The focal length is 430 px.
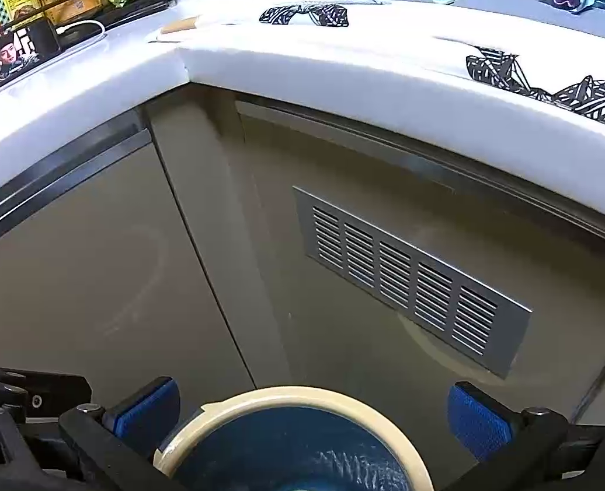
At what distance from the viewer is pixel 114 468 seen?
0.063 metres

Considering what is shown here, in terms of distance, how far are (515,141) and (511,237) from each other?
7.4cm

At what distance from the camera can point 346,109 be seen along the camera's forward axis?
9.84 inches

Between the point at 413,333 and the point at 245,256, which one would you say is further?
the point at 245,256

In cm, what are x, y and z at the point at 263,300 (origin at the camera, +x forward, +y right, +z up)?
(59.3, -5.4, -7.5)

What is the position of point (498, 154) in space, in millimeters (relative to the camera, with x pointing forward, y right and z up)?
(187, 91, 44)

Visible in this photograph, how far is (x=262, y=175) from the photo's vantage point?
0.420m

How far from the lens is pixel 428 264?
30.2 centimetres

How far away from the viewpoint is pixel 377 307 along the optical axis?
0.390 metres

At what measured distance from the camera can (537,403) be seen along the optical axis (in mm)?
283

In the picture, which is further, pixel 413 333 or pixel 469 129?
pixel 413 333

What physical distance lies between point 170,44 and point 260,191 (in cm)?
17.4

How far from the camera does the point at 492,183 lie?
0.222m

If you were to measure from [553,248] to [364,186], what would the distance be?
0.144 m

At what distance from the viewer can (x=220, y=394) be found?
612 mm

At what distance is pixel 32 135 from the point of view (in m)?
0.296

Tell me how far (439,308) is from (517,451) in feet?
0.856

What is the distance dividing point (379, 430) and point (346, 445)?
0.314 ft

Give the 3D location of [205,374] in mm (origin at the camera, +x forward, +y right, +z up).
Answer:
(574, -136, -177)

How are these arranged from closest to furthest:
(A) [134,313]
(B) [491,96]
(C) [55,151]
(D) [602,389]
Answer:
(B) [491,96], (D) [602,389], (C) [55,151], (A) [134,313]

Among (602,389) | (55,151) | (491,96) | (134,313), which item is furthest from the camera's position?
(134,313)

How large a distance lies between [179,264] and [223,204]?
0.270ft
